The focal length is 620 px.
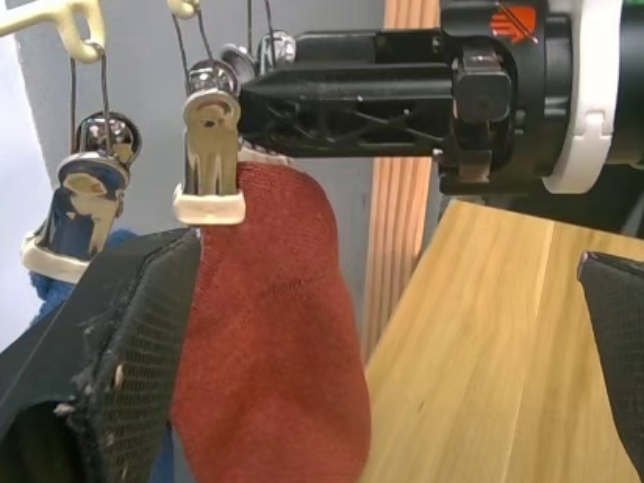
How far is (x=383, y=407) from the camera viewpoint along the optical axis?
1.144 ft

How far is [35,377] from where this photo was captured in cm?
6.5

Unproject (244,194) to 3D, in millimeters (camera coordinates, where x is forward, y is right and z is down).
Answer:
(191, -24, -14)

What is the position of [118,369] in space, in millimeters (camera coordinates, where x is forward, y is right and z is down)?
(69, -23, 14)

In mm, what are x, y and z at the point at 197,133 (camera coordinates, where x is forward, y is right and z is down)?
(169, -34, -29)

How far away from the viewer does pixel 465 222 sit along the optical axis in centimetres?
53.0

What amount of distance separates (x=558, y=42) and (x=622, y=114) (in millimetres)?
26

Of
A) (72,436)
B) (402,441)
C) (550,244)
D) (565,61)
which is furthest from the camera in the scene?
(550,244)

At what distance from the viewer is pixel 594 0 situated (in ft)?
0.480

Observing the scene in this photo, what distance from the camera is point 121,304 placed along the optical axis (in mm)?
74

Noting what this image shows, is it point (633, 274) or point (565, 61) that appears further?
point (565, 61)

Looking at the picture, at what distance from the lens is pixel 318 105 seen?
16.0cm

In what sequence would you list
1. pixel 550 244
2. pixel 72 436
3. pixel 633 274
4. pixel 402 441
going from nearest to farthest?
1. pixel 72 436
2. pixel 633 274
3. pixel 402 441
4. pixel 550 244

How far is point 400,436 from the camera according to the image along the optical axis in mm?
332

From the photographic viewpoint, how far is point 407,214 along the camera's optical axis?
55.9cm

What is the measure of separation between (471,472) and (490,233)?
244 mm

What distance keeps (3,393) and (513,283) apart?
0.426m

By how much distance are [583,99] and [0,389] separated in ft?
0.469

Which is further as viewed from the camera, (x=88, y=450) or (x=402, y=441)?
(x=402, y=441)

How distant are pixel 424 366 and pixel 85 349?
32.8 centimetres

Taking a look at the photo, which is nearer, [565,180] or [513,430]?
[565,180]

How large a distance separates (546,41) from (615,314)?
8.7cm

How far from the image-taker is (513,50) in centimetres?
15.4
